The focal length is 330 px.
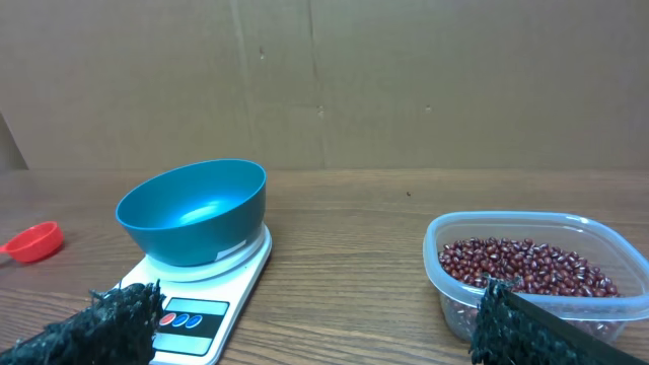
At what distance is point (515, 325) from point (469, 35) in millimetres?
529

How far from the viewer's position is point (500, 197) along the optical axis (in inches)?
19.26

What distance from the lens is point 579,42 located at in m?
0.472

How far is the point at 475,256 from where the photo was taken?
30.9 cm

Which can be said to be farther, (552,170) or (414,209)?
(552,170)

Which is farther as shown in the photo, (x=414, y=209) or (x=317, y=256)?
(x=414, y=209)

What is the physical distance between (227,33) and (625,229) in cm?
65.5

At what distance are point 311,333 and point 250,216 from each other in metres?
0.132

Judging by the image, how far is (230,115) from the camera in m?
0.656

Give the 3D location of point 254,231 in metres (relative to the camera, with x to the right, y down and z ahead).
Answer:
(-0.076, 0.057, 0.371)

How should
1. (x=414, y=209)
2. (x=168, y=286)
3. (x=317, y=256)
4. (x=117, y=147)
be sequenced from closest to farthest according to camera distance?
1. (x=168, y=286)
2. (x=317, y=256)
3. (x=414, y=209)
4. (x=117, y=147)

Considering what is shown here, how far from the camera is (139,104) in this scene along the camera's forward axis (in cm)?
69.6

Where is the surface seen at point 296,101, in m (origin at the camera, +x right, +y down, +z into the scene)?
(-0.047, -0.147, 0.614)

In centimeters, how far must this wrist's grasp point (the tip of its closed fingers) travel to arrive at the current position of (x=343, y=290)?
27.0

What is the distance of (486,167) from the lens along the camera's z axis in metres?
0.580

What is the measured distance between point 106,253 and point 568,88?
72.5 cm

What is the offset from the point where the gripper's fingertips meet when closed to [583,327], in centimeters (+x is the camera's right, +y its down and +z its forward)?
(18.2, 6.7, 13.2)

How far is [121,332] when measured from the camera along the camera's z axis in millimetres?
78

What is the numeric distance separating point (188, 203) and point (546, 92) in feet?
1.838

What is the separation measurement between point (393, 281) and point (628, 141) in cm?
46.3

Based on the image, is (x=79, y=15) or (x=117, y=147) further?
(x=117, y=147)

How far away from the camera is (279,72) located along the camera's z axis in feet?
1.964

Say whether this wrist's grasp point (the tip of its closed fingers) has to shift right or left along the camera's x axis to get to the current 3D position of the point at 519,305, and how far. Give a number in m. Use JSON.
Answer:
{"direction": "right", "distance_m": 0.048}

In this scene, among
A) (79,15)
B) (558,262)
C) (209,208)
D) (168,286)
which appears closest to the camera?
(558,262)

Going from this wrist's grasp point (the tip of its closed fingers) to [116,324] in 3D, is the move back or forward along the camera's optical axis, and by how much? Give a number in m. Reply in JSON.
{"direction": "back", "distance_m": 0.020}

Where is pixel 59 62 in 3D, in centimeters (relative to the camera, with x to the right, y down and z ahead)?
(-56.2, -25.4, 69.8)

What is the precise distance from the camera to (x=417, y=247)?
0.403m
